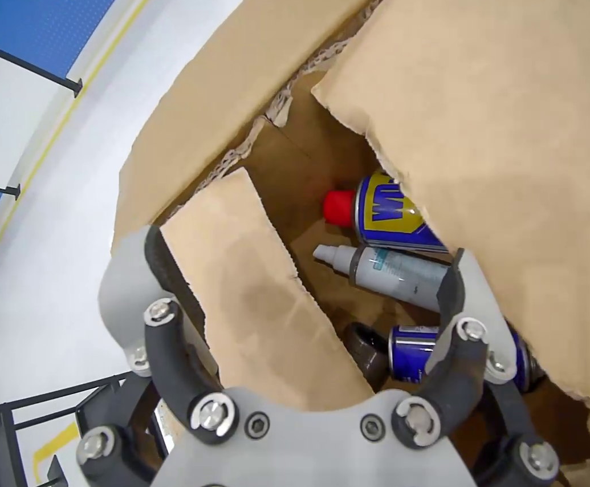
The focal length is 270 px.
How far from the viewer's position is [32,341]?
222.7 cm

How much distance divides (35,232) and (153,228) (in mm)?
3158

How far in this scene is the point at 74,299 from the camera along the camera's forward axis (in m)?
1.938

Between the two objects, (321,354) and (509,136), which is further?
(321,354)

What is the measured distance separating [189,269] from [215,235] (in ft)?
0.084

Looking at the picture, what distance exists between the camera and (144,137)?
0.219 metres

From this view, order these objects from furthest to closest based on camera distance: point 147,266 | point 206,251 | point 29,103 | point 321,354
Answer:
point 29,103 > point 206,251 > point 321,354 > point 147,266

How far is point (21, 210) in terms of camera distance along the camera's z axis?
2.593m

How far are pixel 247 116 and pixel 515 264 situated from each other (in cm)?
14.7

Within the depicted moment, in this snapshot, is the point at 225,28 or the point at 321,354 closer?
the point at 321,354

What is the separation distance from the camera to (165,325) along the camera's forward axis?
0.083 metres

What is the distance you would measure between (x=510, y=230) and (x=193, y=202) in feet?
0.528

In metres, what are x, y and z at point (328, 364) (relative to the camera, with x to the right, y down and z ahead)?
(0.015, 0.054, 0.122)

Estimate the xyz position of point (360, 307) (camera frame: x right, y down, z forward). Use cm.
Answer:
(6.2, 6.0, 25.8)

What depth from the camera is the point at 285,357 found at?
0.131 m

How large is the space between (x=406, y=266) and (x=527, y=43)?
154 mm

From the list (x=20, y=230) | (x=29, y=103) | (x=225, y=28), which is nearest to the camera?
(x=225, y=28)

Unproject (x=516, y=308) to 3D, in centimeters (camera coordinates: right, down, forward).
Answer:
(8.5, 2.5, 9.8)

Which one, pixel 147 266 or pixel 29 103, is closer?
pixel 147 266

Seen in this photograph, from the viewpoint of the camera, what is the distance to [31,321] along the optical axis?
225.5 cm

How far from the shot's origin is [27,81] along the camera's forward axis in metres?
2.093

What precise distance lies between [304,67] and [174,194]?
10.7 centimetres

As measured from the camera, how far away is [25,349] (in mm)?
2278
